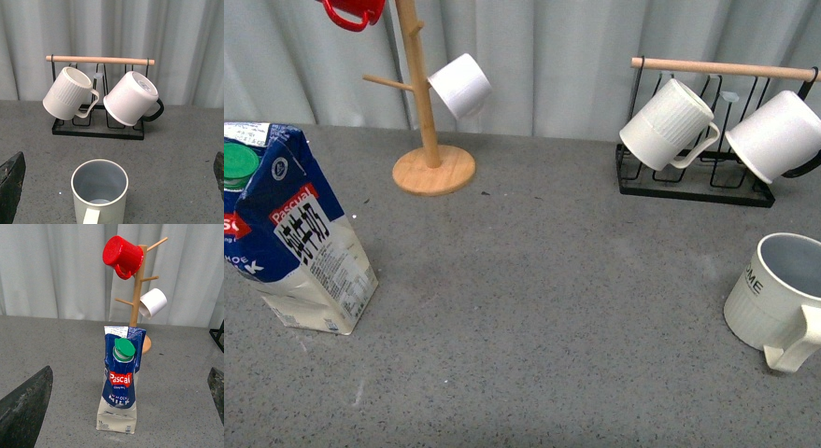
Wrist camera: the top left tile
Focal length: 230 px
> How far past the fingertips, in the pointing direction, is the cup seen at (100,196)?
around 7.7 inches
